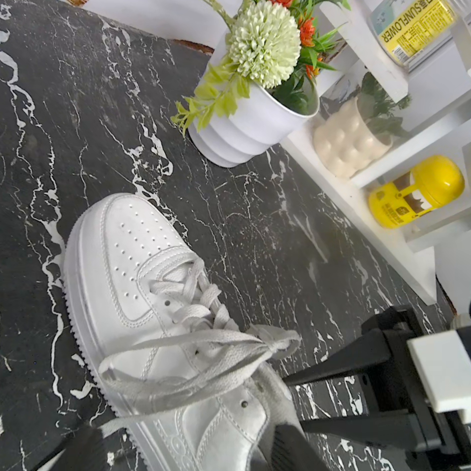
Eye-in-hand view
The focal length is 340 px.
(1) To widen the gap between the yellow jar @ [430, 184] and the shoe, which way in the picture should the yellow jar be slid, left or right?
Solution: Right
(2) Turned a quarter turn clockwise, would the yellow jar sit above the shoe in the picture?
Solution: No
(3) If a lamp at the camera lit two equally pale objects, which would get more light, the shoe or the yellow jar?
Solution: The shoe
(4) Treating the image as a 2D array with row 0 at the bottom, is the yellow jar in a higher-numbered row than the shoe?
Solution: Yes
